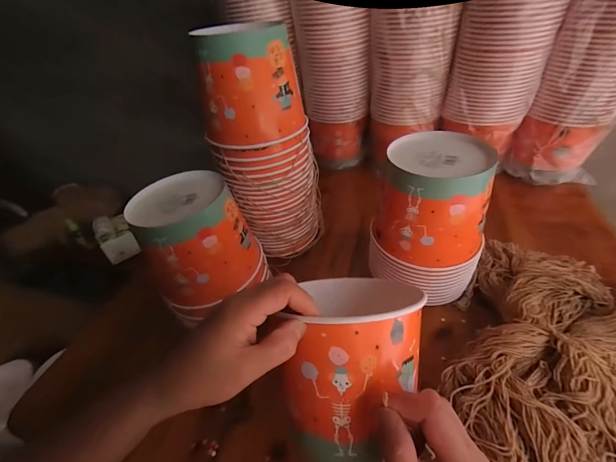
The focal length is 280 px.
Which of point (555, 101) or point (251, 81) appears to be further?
point (555, 101)

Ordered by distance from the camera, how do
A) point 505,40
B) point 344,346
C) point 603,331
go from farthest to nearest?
1. point 505,40
2. point 603,331
3. point 344,346

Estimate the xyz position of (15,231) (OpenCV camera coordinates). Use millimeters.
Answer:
(-1066, 2, 1035)

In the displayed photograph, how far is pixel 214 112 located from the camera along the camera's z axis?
0.397m

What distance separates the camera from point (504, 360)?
1.048 feet

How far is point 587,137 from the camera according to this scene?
0.565m

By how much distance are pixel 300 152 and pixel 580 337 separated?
0.426 meters

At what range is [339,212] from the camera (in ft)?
2.141

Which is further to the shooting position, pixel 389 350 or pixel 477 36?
pixel 477 36

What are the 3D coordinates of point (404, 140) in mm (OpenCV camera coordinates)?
(133, -124, 391)

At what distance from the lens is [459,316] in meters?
0.424

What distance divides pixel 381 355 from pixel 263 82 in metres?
0.348

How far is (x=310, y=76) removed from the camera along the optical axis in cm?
66.6

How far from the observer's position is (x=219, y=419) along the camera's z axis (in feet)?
1.170

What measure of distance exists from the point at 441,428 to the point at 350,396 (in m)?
0.069

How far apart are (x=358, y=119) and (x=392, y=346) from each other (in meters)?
0.599

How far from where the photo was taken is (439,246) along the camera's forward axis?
0.370 m

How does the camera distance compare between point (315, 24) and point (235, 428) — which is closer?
point (235, 428)

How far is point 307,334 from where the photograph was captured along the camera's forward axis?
231 mm

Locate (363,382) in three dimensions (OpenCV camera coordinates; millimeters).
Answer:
(44, 122, 229)

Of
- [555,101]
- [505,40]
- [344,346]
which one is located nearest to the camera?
[344,346]

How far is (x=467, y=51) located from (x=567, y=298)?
472 mm

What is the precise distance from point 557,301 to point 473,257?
0.110 meters
